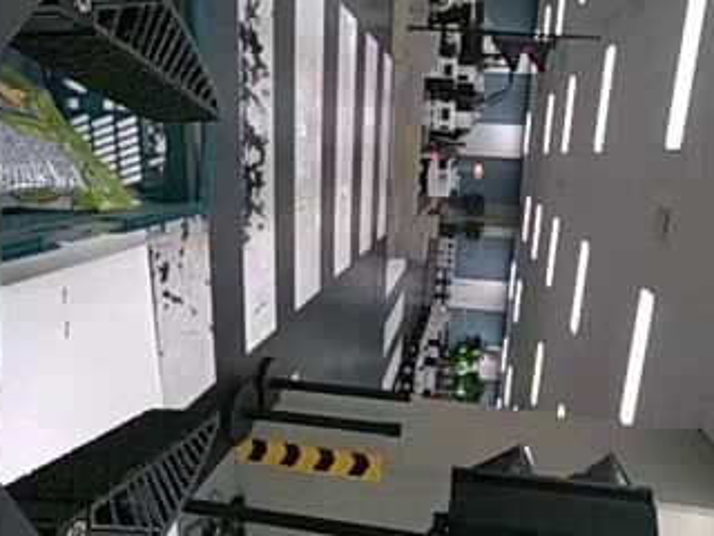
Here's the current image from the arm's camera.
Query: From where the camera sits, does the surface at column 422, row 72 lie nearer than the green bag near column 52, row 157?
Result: No.
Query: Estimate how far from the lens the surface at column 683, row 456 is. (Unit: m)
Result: 2.525 m.
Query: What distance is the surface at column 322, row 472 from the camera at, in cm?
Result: 256.6 cm.
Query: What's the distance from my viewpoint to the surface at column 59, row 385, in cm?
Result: 54.0 cm.
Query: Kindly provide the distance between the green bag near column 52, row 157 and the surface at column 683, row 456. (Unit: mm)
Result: 3182 mm.
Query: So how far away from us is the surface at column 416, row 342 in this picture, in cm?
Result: 1003.3 cm.
